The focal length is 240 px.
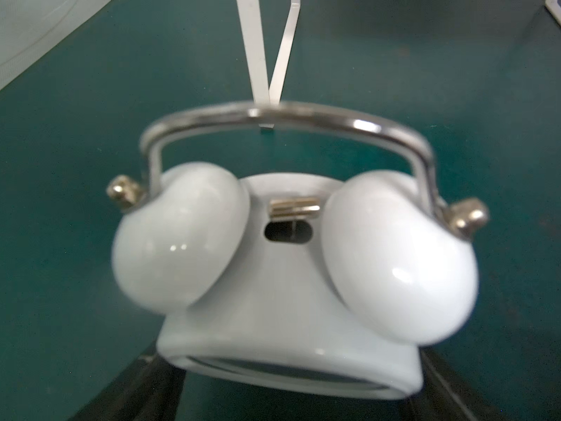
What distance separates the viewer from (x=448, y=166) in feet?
0.583

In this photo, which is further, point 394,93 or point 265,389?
point 394,93

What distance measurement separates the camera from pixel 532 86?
0.704 feet

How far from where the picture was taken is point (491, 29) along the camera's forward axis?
26.3 cm

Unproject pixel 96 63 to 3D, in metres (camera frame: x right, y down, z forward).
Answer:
(-0.219, -0.163, 0.276)

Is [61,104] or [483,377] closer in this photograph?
[483,377]

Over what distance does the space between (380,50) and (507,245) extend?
0.708ft

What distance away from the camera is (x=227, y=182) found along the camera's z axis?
0.068 meters

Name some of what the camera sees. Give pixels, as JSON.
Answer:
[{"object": "round white twin-bell alarm clock", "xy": [267, 318]}]

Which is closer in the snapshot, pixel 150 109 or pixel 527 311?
pixel 527 311

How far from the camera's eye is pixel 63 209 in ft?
0.582

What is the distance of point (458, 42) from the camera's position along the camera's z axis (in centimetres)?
25.4

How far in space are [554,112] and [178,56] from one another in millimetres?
369

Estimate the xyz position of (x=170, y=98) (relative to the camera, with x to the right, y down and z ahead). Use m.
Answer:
(-0.111, -0.106, 0.237)

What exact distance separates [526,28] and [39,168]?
50.6 centimetres

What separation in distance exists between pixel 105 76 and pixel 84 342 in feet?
0.854

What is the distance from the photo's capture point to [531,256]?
0.468 ft

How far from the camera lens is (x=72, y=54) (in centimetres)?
28.9
